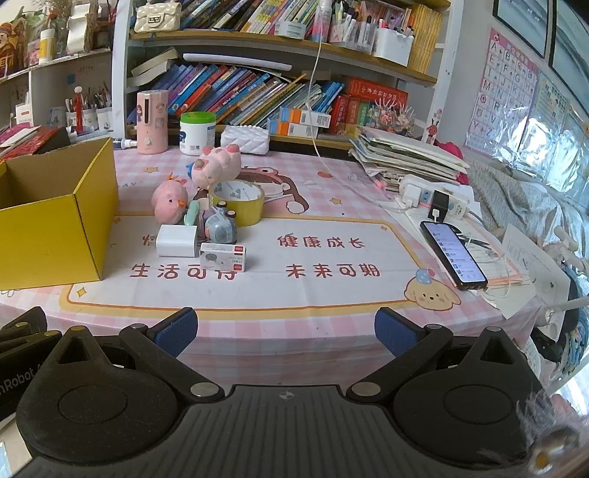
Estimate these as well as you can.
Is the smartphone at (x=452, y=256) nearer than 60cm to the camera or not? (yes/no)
Yes
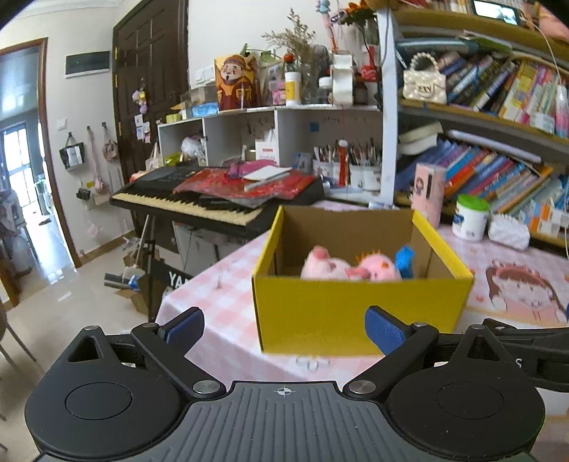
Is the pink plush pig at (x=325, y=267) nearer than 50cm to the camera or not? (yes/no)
Yes
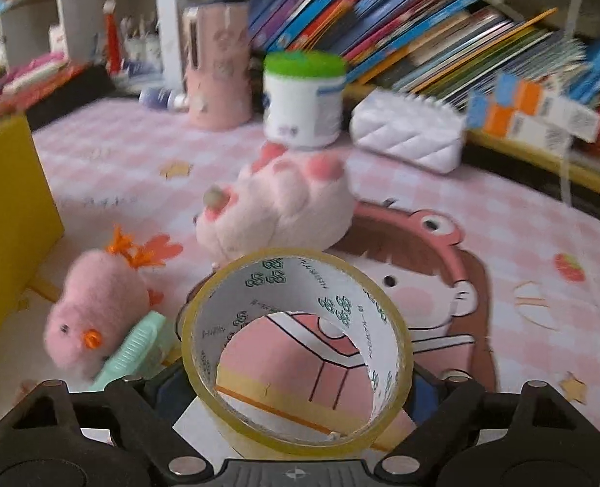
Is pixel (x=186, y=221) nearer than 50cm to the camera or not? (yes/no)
Yes
